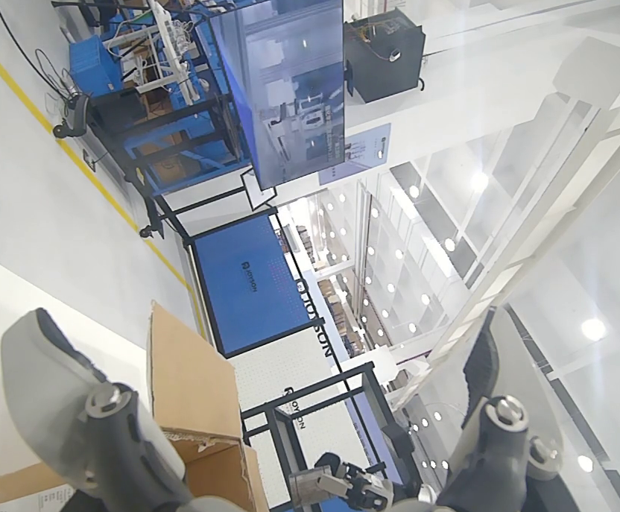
1. How far away does the spot at pixel (x=603, y=214) sit from the point where this was shot, in cm? Return JSON.
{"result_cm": 417}
2. What distance separates the spot at pixel (x=600, y=495) from the camera, in cm? Return JSON.
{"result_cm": 427}
3. Depth estimate for the spot at pixel (x=293, y=7), please. (in cm) Return JSON.
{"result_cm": 221}
